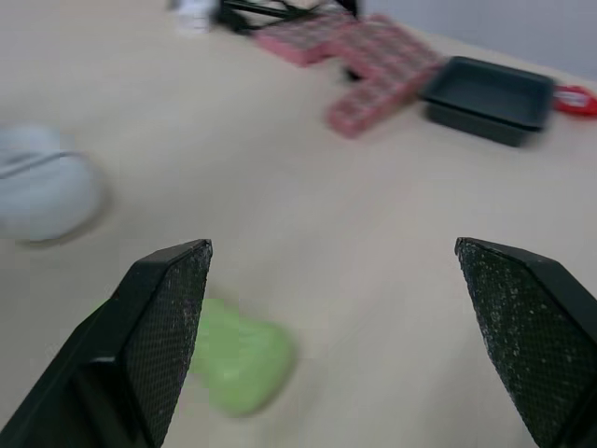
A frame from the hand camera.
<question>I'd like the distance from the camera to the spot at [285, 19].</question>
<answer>50.5 centimetres</answer>
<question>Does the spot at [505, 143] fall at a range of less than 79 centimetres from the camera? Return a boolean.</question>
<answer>True</answer>
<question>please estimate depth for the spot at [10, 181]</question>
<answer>24.5 centimetres</answer>
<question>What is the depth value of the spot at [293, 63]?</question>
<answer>45.7 centimetres</answer>
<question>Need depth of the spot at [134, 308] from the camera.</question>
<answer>6.2 centimetres</answer>
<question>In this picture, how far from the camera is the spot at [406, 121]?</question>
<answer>36.9 centimetres</answer>
